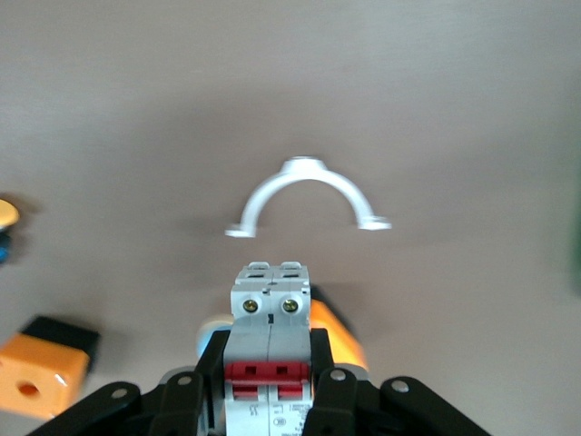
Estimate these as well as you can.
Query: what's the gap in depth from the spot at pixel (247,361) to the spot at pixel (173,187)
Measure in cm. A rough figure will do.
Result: around 21 cm
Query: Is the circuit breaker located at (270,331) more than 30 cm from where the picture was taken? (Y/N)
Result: N
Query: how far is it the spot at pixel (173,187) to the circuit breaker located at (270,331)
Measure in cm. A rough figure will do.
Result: around 23 cm
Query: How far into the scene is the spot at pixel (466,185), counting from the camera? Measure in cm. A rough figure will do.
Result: around 34 cm
